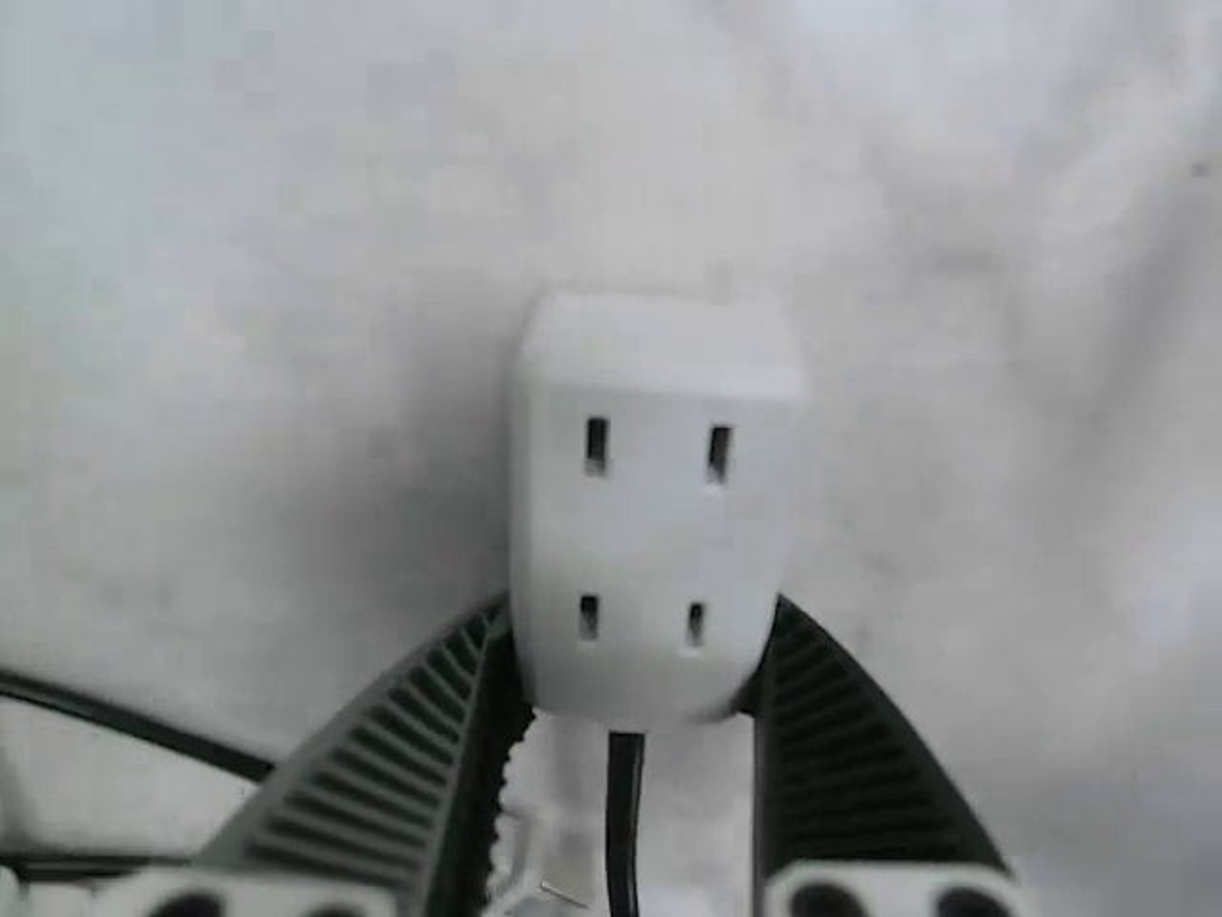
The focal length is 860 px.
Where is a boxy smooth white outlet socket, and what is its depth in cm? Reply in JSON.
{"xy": [659, 409], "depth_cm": 9.0}
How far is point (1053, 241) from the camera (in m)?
0.103
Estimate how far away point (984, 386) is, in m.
0.113
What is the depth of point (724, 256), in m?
0.100
